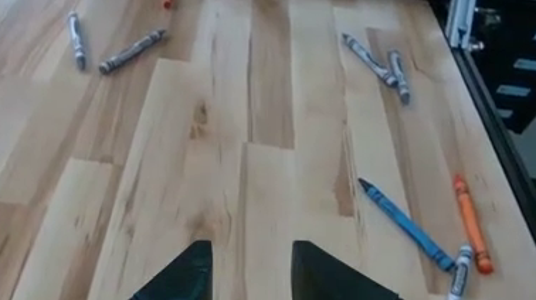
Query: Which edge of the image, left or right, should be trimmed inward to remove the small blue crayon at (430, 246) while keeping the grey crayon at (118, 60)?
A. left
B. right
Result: B.
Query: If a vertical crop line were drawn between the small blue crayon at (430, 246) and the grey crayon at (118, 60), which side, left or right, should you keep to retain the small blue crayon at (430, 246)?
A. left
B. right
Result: B.
